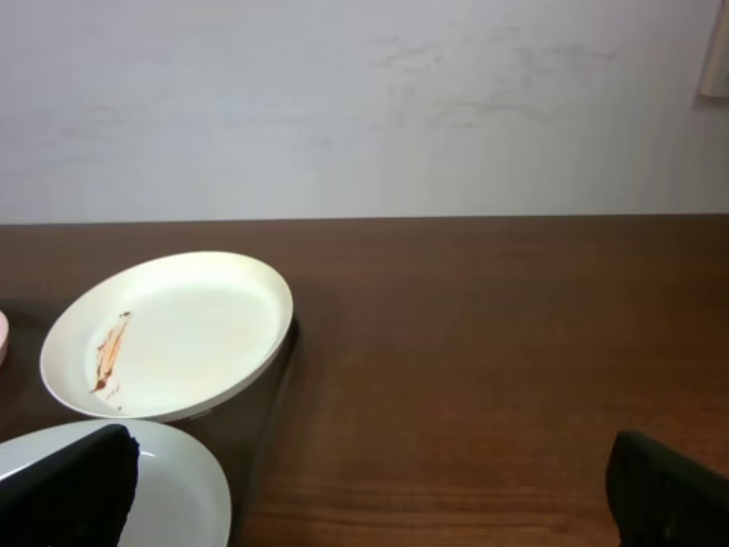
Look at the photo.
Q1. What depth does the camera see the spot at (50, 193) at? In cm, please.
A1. around 63.9 cm

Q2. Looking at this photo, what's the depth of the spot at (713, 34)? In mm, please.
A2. around 504 mm

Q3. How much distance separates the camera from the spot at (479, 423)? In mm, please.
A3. around 322 mm

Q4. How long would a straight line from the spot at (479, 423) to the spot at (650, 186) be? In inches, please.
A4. around 17.1 in

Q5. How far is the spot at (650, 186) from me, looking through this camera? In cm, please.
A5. around 59.0 cm

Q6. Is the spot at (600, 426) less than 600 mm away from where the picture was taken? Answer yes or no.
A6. yes

